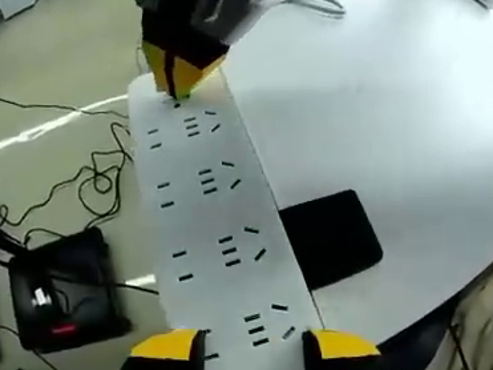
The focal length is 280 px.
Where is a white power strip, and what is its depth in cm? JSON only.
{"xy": [227, 273], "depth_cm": 13.7}
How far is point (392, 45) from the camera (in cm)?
27.0
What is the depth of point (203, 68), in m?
0.14
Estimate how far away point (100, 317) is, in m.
0.74
